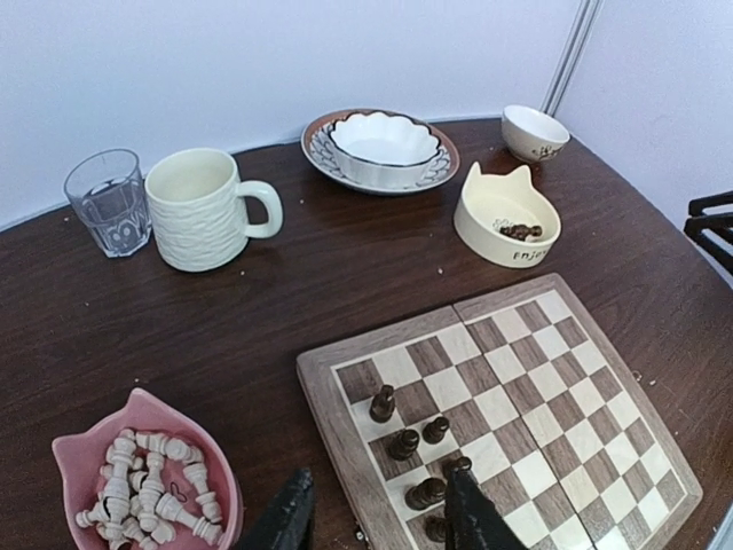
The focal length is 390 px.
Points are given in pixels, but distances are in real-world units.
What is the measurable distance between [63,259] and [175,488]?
29.9 cm

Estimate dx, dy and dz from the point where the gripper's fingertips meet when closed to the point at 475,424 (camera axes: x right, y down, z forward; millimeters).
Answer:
(73, 51, 177)

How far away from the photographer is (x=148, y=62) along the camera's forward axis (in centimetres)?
35.7

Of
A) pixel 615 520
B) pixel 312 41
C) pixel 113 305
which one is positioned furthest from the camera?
pixel 312 41

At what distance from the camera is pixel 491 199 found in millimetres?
474

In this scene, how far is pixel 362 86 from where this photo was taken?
21.33 inches

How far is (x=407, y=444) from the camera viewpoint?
9.43 inches

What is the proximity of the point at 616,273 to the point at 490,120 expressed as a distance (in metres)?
0.385

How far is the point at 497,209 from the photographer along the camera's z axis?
468mm

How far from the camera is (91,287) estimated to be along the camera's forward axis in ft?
1.061

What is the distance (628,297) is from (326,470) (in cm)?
40.7

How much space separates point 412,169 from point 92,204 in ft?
1.122

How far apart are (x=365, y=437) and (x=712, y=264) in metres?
0.684

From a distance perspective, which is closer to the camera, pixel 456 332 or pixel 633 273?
pixel 456 332

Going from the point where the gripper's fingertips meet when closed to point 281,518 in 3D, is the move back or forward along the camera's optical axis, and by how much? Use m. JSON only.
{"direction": "back", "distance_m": 0.026}

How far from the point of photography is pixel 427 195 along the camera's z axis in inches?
18.91

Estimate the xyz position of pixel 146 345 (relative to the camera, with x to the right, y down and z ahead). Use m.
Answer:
(-0.204, 0.052, 0.297)

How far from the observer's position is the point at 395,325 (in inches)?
12.52

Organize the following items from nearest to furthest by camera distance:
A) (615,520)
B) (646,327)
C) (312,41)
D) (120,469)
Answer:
(120,469)
(615,520)
(646,327)
(312,41)

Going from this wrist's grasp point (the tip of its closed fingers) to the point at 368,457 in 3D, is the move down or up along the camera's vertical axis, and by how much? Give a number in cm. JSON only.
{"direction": "down", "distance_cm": 6.5}

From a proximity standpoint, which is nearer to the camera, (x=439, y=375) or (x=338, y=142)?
(x=439, y=375)

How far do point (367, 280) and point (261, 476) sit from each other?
0.207 m

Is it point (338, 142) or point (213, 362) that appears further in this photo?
point (338, 142)

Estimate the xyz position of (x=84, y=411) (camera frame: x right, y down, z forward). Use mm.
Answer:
(-244, 105, 246)

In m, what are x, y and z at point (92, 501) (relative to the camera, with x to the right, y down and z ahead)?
(-0.200, 0.151, 0.190)

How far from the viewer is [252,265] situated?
37.1 centimetres

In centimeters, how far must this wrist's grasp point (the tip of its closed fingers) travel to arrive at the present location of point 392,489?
16.4
